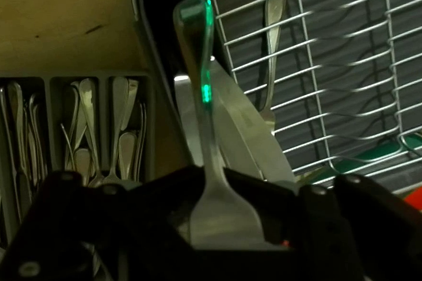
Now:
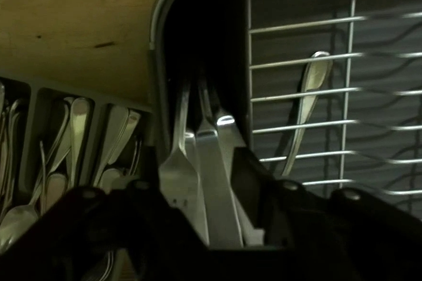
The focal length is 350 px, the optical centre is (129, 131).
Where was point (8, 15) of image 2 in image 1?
[6, 25]
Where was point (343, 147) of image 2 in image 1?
[311, 63]
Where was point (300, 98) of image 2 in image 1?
[266, 32]
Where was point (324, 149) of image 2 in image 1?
[297, 70]
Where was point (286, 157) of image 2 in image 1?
[266, 84]
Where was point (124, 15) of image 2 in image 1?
[104, 0]
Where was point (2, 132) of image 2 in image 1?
[26, 125]
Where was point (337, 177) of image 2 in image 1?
[313, 90]
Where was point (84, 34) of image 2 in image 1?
[74, 24]
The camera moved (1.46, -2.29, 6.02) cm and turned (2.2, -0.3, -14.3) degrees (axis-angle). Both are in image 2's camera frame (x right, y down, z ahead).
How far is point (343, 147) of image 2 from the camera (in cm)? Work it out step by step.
In image 1: (311, 63)
Lens distortion: small
With the camera's turn undone = (311, 63) rotated by (-2.2, 0.3, 14.3) degrees = (322, 124)
Disparity in y = 124 - 147 = -23 px
Pixels from centre = 124 - 131 = -7 px
Depth = (focal length × move down - pixels from centre × move ahead) / disparity = (350 × (-2.29) - (-7) × 6.02) / (-23) = (-801.5 - (-42.14)) / (-23) = -759.36 / (-23) = 33.0 cm
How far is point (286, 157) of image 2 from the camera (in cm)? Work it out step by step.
In image 1: (266, 84)
Lens distortion: small
With the camera's turn undone = (266, 84) rotated by (-2.2, 0.3, 14.3) degrees = (273, 133)
Disparity in y = 133 - 157 = -24 px
Pixels from centre = 133 - 131 = 2 px
Depth = (focal length × move down - pixels from centre × move ahead) / disparity = (350 × (-2.29) - 2 × 6.02) / (-24) = (-801.5 - 12.04) / (-24) = -813.54 / (-24) = 33.9 cm
